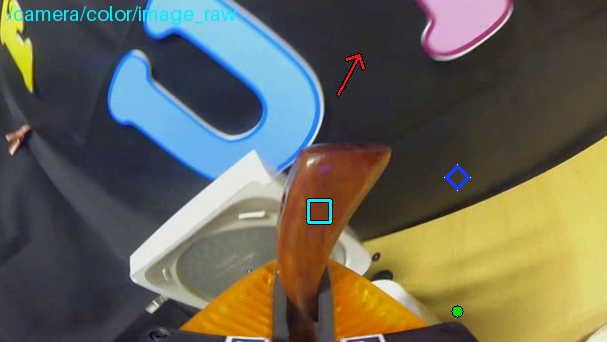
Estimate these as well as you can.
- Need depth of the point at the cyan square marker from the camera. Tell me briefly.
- Around 91 millimeters.
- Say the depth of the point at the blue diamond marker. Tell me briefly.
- 336 millimeters.
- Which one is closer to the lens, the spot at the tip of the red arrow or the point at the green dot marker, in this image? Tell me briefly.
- That's the spot at the tip of the red arrow.
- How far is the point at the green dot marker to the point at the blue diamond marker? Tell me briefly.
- They're about 235 millimeters apart.
